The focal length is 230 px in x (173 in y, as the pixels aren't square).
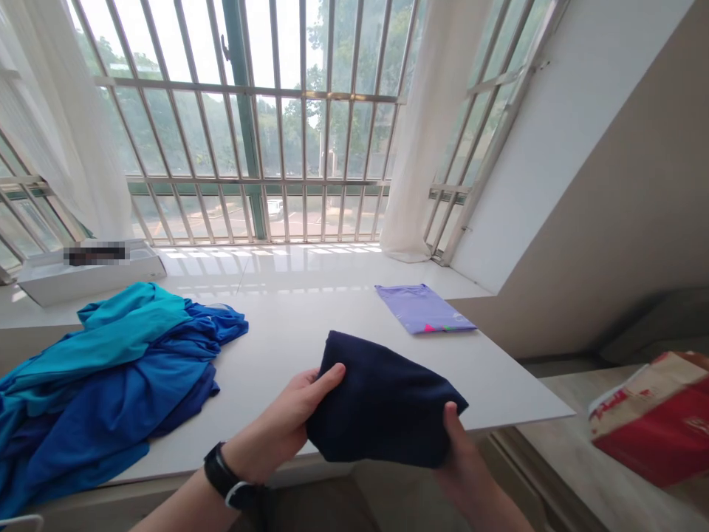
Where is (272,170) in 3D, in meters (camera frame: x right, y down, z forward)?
(-0.383, -0.588, 1.021)

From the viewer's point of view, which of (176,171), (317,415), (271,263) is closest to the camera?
(317,415)

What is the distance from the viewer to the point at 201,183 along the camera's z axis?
3.171ft

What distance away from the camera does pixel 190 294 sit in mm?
1468

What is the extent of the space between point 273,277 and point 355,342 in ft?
4.202

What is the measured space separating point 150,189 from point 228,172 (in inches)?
14.46

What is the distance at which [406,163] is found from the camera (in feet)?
3.425

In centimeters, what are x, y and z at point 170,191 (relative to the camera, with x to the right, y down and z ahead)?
(-85.6, -45.4, 95.4)

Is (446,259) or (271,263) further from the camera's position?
(271,263)

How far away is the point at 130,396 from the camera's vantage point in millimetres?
286

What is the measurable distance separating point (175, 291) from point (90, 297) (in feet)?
2.433

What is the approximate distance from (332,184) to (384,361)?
111.4cm

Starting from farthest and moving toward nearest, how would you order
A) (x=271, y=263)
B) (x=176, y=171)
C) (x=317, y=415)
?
(x=271, y=263), (x=176, y=171), (x=317, y=415)

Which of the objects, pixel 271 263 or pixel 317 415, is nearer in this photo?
pixel 317 415

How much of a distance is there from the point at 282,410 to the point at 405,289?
0.550 m

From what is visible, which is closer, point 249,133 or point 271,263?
point 249,133

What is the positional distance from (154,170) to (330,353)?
4.077ft

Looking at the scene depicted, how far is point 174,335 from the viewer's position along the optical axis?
1.240ft

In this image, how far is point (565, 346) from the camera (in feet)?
4.312

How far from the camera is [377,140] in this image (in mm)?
1058

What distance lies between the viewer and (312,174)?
3.527ft

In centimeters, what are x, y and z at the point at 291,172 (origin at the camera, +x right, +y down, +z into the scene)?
(-29.7, -58.1, 104.2)

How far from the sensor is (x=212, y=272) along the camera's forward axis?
1333mm
